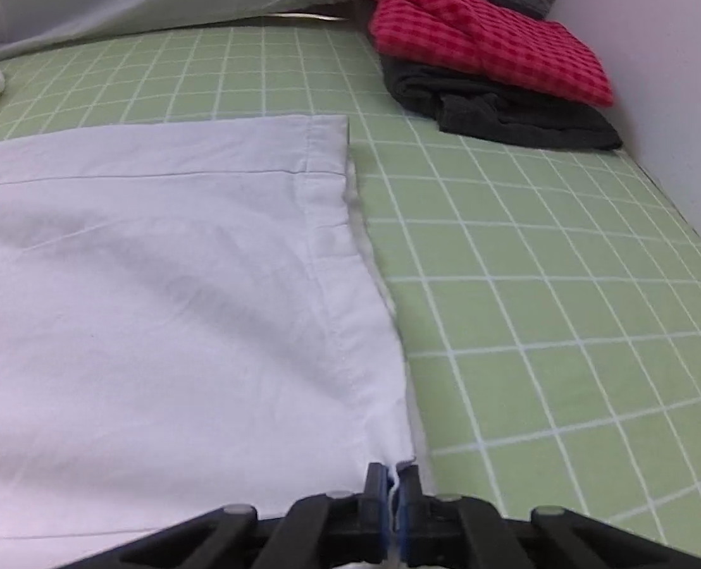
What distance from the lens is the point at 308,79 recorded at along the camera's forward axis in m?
0.41

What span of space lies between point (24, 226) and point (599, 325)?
1.079 feet

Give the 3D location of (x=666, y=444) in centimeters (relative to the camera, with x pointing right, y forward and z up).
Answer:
(16.0, 18.8, -7.6)

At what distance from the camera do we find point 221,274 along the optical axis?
0.667 feet

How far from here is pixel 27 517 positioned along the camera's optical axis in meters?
0.12

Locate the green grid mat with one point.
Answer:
(576, 299)

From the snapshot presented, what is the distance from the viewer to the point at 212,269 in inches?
8.06

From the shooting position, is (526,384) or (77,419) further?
(526,384)

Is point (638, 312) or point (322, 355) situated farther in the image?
point (638, 312)

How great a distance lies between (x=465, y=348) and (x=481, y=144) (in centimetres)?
21.5

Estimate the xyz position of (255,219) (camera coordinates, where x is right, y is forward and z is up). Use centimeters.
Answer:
(-4.8, 23.3, 3.4)

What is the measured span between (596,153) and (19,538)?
51.0 cm

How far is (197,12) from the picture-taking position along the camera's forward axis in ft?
1.64

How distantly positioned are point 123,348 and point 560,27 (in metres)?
0.55

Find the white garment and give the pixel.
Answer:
(121, 313)

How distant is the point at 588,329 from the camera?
23.6cm

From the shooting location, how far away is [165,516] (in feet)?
0.44

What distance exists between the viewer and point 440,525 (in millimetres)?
86

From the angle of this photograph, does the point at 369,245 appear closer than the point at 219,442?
No
